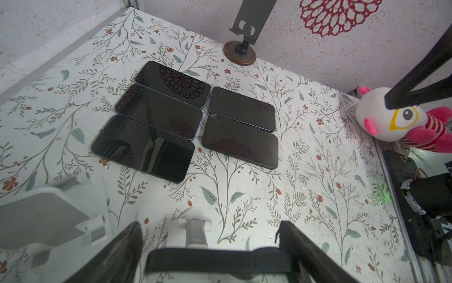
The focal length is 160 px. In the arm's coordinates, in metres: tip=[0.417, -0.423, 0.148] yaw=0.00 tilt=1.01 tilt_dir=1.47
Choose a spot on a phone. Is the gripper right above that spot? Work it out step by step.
Phone: pixel (215, 259)
Going straight down, the gripper lands at: (199, 235)
Error right in the picture ~ -0.002 m
Error up in the picture ~ -0.010 m
Picture right, in the arm's axes = (cos(yaw), sin(yaw)) = (cos(0.00), sin(0.00)) = (1.000, 0.000)
Picture up, in the arm's axes = (-sin(yaw), cos(yaw)) = (0.000, 1.000)
Move = error right * picture right + error up * picture up = -0.002 * (1.000, 0.000) + (-0.010) * (0.000, 1.000) = (-0.002, -0.010) m
New position = tip + move = (0.417, -0.423) + (-0.002, -0.010) = (0.415, -0.433) m
Distance to move = sqrt((-0.002)**2 + (-0.010)**2) = 0.010 m
Lined up (within 0.02 m)? 0.010 < 0.02, so yes
